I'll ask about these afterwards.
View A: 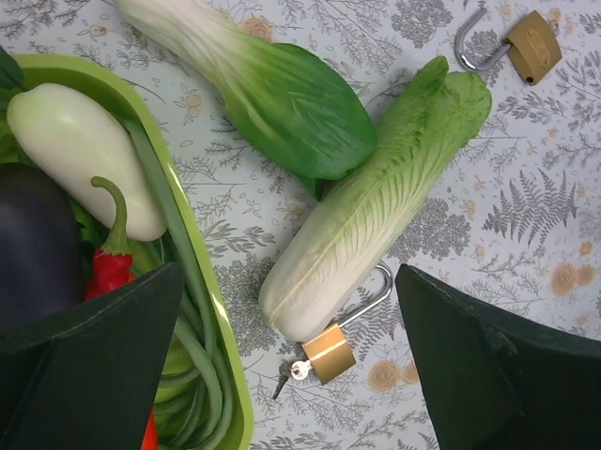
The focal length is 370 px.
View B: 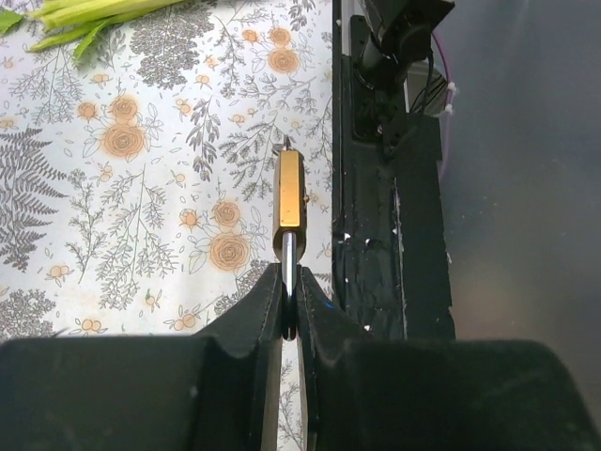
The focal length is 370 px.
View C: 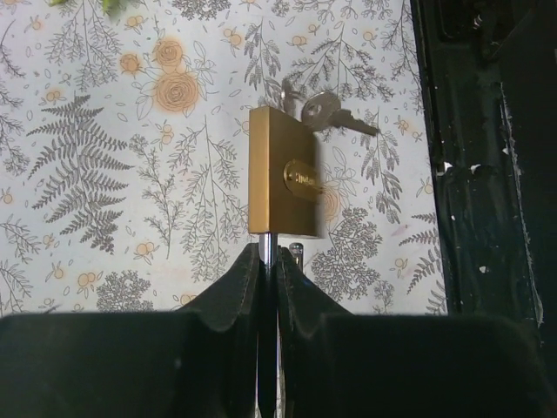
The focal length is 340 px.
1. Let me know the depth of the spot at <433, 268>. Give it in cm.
Looks like 30.2 cm.
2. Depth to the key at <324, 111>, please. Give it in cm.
About 32.2 cm.
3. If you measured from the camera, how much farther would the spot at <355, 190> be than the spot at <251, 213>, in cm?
Around 19.5 cm deeper.
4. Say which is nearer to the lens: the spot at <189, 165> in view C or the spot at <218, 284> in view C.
It looks like the spot at <218, 284> in view C is nearer.
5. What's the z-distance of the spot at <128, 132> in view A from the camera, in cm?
26.3 cm, roughly.
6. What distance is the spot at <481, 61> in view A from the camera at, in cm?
41.6 cm from the camera.
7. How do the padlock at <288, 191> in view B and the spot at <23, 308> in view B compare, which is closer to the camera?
The padlock at <288, 191> in view B is closer.
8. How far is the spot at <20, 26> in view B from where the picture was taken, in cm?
Roughly 43.0 cm.
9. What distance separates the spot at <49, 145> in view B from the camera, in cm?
38.8 cm, roughly.
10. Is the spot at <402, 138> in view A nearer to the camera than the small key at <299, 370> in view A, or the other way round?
That's the spot at <402, 138> in view A.
